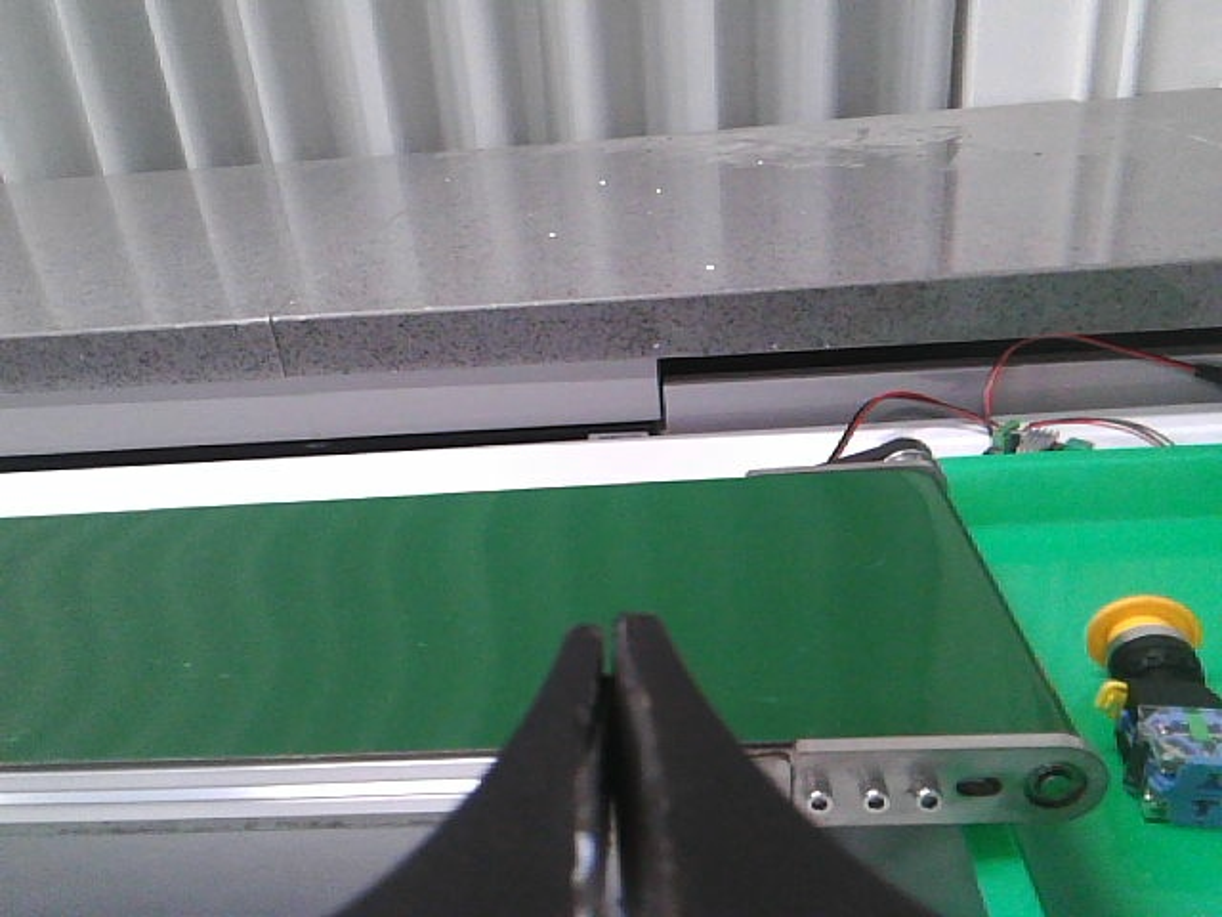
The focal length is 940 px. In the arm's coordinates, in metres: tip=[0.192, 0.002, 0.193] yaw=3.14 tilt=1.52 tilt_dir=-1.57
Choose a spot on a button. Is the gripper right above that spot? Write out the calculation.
Button: pixel (1156, 705)
Spot straight below the gripper: below the image
Error right in the image ~ 0.165 m
Error up in the image ~ 0.160 m
Image right, in the arm's axes = (cos(yaw), sin(yaw)) = (cos(3.14), sin(3.14)) = (-1.000, 0.002)
Image up, in the arm's axes = (-sin(yaw), cos(yaw)) = (-0.002, -1.000)
Move = error right * image right + error up * image up = 0.165 * (-1.000, 0.002) + 0.160 * (-0.002, -1.000) = (-0.165, -0.160) m
Target = tip + move = (0.192, 0.002) + (-0.165, -0.160) = (0.027, -0.158) m
Length of the move = sqrt((-0.165)**2 + (-0.160)**2) = 0.230 m
Lined up (within 0.02 m)? 0.230 >= 0.02, so no
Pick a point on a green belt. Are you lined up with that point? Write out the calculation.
Green belt: pixel (480, 612)
Spot straight below the gripper: below the image
Error right in the image ~ -0.059 m
Error up in the image ~ 0.183 m
Image right, in the arm's axes = (cos(yaw), sin(yaw)) = (cos(3.14), sin(3.14)) = (-1.000, 0.002)
Image up, in the arm's axes = (-sin(yaw), cos(yaw)) = (-0.002, -1.000)
Move = error right * image right + error up * image up = -0.059 * (-1.000, 0.002) + 0.183 * (-0.002, -1.000) = (0.059, -0.183) m
Target = tip + move = (0.192, 0.002) + (0.059, -0.183) = (0.251, -0.181) m
Length of the move = sqrt(0.059**2 + (-0.183)**2) = 0.192 m
Lined up (within 0.02 m)? 0.192 >= 0.02, so no
